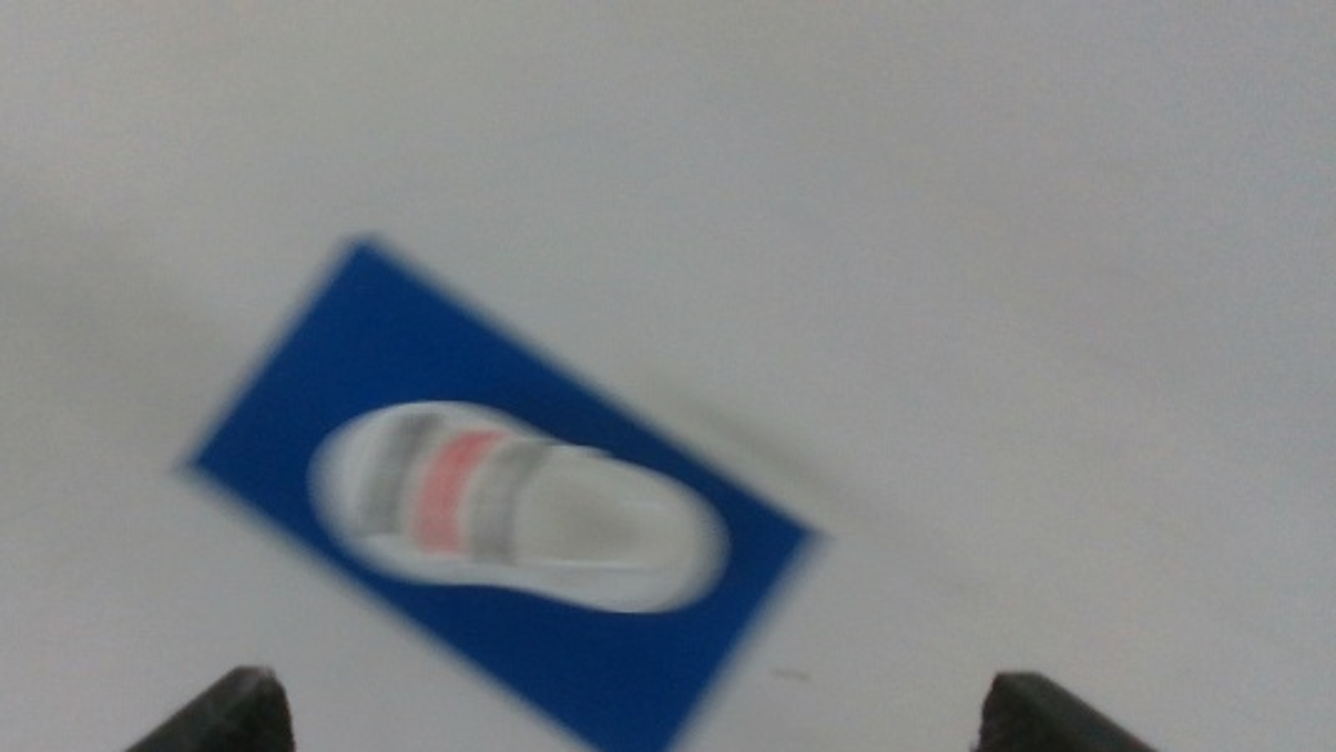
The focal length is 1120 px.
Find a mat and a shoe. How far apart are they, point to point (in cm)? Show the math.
Mat: pixel (332, 349), depth ≈ 39.8 cm
Shoe: pixel (516, 509), depth ≈ 35.8 cm
Difference in the image plane ≈ 8.6 cm
Depth difference = 39.8 - 35.8 = 4.0 cm
Straight-line distance = √(difference in the image plane² + depth difference²) = √(8.6² + 4.0²) = 9.5 cm
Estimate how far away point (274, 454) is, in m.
0.393
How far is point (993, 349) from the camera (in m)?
0.390
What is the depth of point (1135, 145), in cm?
39.8
